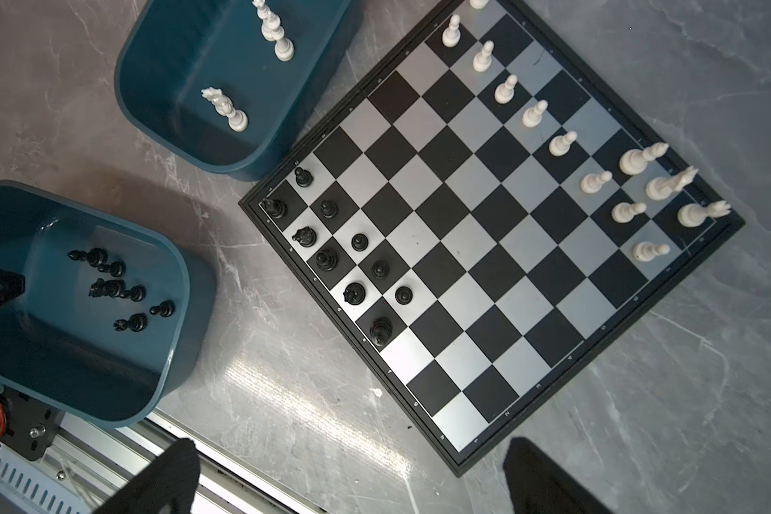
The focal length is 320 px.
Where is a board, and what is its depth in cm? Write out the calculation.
Location: (495, 254)
Opposite edges: (344, 335), (615, 93)
Apparent size = √((615 - 344)² + (335 - 93)²) = 363 px
Actual size ≈ 31.6 cm
Depth = focal length × actual size / apparent size = 320 × 31.6 / 363 = 27.9 cm
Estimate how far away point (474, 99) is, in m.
0.293
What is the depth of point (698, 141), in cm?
29.1
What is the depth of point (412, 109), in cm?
29.9
